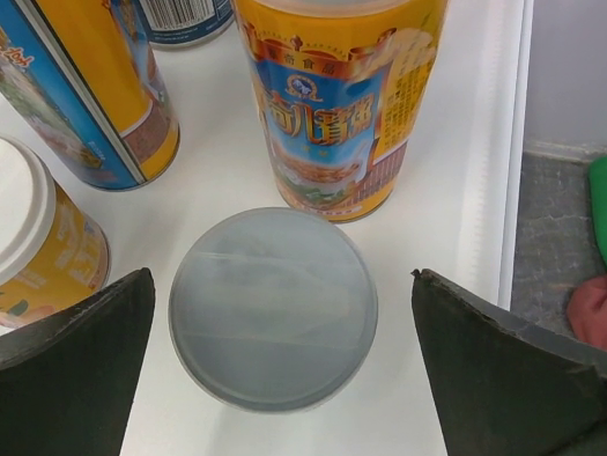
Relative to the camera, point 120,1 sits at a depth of 16.6 cm.
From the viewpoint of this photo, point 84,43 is 15.9 cm away.
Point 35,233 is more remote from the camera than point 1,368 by 8.3 cm.
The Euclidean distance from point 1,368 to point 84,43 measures 12.8 cm.
